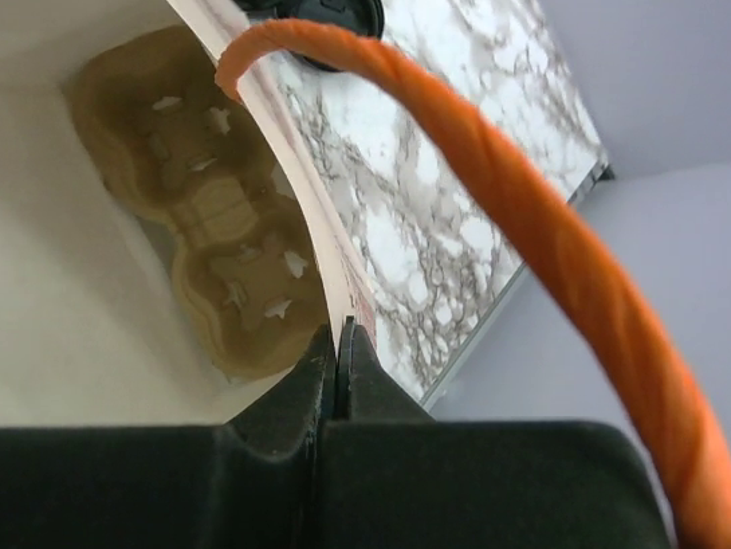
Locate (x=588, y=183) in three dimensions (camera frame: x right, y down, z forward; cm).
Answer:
(31.1, -12.7, 73.1)

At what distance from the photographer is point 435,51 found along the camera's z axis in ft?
1.79

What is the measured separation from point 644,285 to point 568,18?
0.34m

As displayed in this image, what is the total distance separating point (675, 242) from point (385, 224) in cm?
33.6

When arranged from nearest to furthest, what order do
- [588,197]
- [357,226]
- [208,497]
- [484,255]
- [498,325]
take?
[208,497], [357,226], [484,255], [498,325], [588,197]

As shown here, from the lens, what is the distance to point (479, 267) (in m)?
0.58

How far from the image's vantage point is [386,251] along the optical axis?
20.15 inches

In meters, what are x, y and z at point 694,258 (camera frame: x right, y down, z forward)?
(0.347, -0.017, 0.551)

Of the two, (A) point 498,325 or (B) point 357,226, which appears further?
(A) point 498,325

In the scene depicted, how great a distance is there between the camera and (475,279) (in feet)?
1.91

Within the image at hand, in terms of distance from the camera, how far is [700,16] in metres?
0.55

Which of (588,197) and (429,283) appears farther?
(588,197)

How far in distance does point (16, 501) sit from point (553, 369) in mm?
560

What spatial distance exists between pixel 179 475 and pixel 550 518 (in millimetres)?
22

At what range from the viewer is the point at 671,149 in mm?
670

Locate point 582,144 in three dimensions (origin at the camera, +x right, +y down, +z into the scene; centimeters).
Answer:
(28.9, -17.3, 69.5)

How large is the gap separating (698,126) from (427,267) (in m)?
0.39

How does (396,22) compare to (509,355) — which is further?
(509,355)

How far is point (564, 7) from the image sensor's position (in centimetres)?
63.3

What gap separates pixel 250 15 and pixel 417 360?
0.35 m

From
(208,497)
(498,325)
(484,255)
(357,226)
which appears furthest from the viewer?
(498,325)

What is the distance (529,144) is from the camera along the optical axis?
0.63m

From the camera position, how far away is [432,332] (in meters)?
0.55
